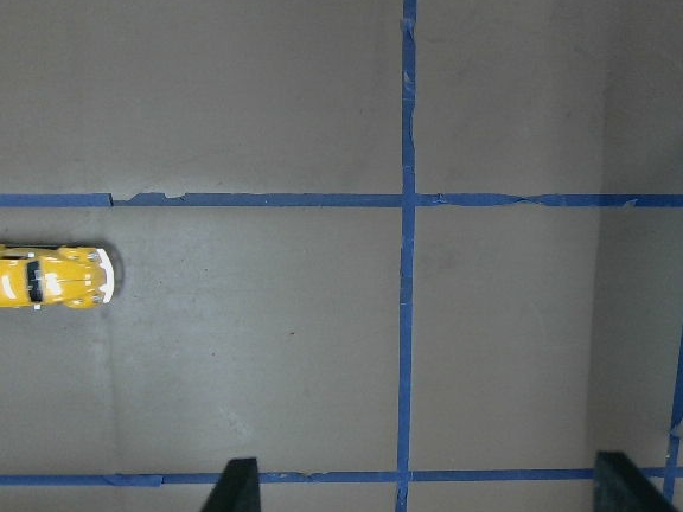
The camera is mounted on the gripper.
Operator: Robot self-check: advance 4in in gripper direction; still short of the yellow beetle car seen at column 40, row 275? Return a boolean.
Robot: True
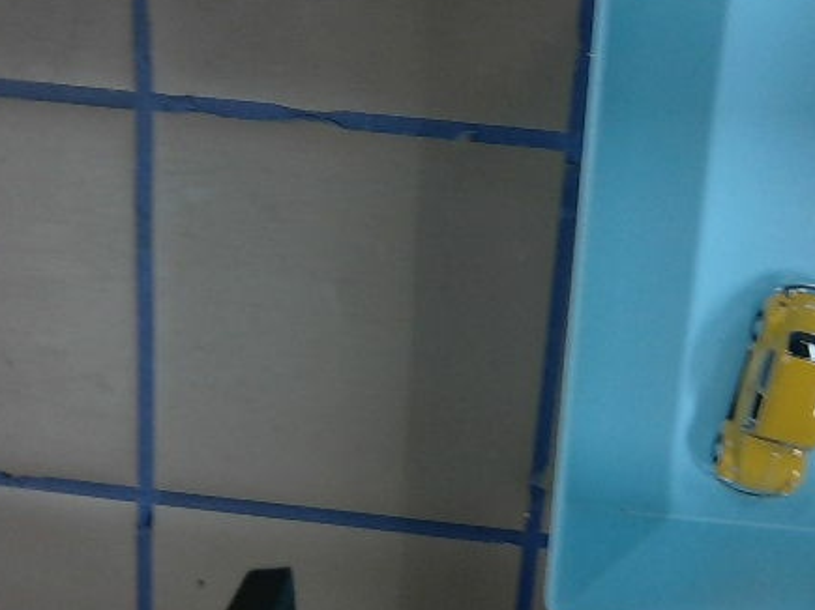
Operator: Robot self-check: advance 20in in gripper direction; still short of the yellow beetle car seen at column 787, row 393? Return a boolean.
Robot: False
